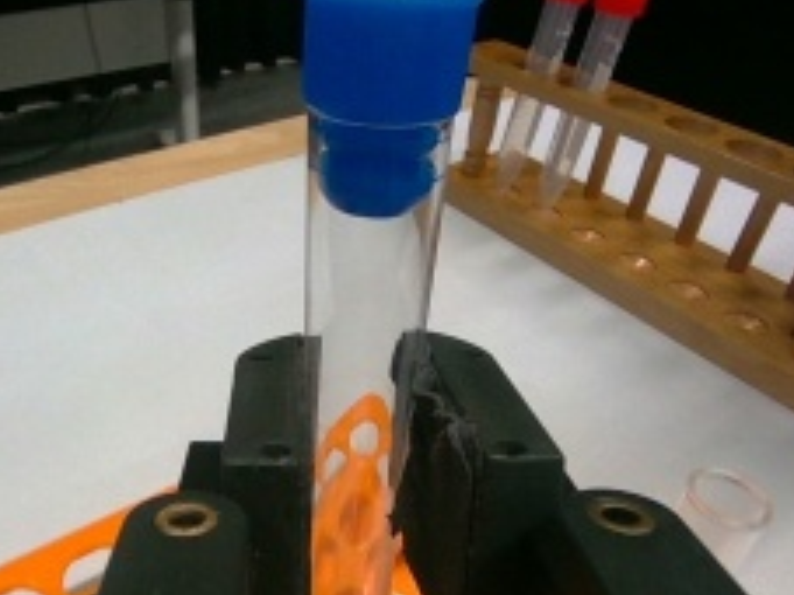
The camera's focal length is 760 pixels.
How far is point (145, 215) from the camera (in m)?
0.434
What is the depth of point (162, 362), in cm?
33.2
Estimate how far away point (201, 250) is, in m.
0.406
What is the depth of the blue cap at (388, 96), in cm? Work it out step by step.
Real span ≈ 1.2 cm
Endpoints: (306, 91), (459, 101)
Apparent span = √((459 - 306)² + (101 - 91)²) = 153 px
Depth = focal length · real span / apparent span = 760 · 1.2 / 153 = 6.0 cm
